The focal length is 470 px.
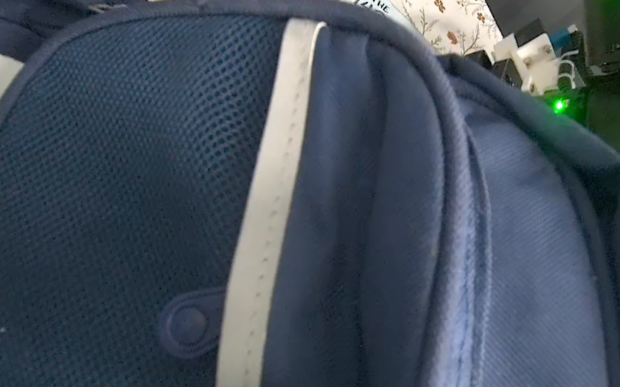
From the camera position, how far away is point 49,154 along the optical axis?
5.69 inches

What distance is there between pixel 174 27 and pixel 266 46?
28 mm

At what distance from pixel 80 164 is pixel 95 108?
0.047ft

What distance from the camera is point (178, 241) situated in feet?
0.398

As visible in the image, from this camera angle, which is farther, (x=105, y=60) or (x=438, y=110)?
(x=105, y=60)

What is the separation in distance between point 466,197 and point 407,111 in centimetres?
2.3

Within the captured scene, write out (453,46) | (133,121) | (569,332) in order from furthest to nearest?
(453,46) → (133,121) → (569,332)

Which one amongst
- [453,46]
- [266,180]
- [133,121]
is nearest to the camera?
[266,180]

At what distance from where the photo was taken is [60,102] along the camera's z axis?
0.485 ft

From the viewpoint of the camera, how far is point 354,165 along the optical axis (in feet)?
0.358

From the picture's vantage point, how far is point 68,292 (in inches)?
5.06

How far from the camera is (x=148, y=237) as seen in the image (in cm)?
12.6

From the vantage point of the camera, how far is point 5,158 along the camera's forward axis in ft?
0.486

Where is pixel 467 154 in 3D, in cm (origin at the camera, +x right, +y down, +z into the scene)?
(3.1, -0.7, 9.0)

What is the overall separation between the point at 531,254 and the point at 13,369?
12.6 cm

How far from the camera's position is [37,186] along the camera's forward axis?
14.3 cm

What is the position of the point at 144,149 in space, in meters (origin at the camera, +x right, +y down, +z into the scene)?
(-0.039, -0.009, 0.133)

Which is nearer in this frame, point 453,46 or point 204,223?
point 204,223

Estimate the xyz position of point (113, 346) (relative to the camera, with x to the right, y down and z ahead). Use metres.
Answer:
(-0.044, 0.034, 0.118)

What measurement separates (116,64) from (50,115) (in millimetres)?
23

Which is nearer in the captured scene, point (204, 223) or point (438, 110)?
point (438, 110)

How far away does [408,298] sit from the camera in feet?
0.278

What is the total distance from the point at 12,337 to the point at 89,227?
31mm
